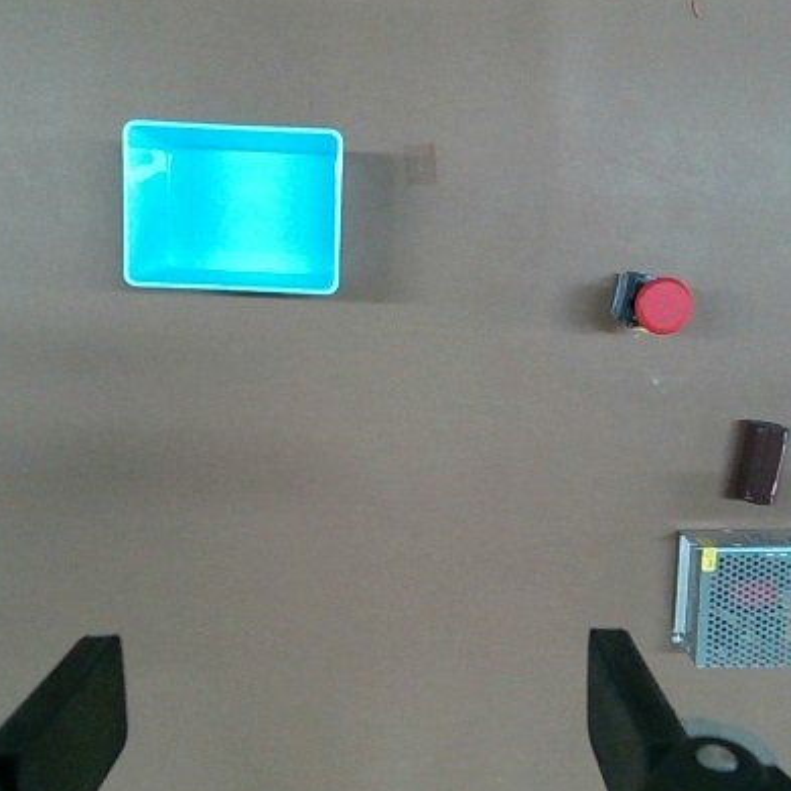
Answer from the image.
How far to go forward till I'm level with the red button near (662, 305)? Around 36.6 cm forward.
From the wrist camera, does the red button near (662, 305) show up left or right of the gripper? Right, no doubt.
